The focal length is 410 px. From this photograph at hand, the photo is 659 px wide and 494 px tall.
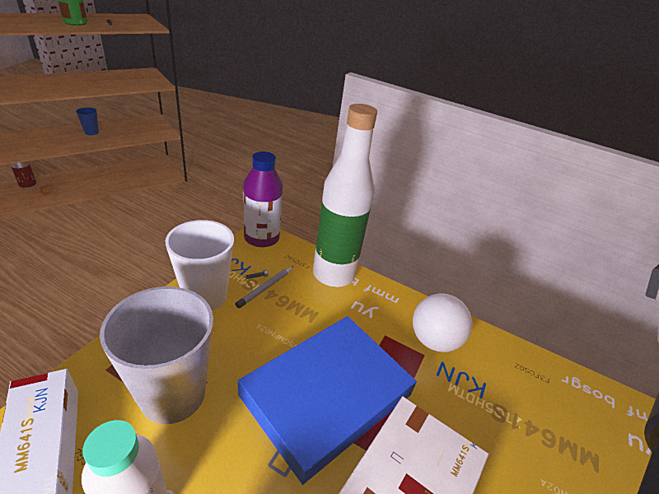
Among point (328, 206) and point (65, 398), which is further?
point (328, 206)

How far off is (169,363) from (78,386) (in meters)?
0.16

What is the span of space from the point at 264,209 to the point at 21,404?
1.070 feet

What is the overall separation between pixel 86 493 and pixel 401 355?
0.32m

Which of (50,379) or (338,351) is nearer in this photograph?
(50,379)

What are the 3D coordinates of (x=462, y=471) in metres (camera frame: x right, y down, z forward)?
(0.112, 0.189, 0.347)

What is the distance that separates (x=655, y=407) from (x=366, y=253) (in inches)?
29.25

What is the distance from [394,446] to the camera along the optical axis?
0.36 m

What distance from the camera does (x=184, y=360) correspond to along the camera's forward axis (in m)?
0.32

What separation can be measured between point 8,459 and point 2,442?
0.02m

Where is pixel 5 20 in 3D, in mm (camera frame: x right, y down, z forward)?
(-1156, -807, 1473)

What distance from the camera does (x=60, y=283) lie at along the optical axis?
4.770 ft

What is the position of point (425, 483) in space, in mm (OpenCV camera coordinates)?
(78, 192, 336)

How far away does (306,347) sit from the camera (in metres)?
0.43

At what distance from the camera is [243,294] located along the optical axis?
1.708 ft

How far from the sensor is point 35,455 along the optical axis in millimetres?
312

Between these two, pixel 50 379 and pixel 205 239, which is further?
pixel 205 239

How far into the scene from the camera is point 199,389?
37.4 cm

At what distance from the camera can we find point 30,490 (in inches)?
11.59

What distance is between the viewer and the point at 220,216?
187.3 cm

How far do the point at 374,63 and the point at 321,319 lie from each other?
8.468ft
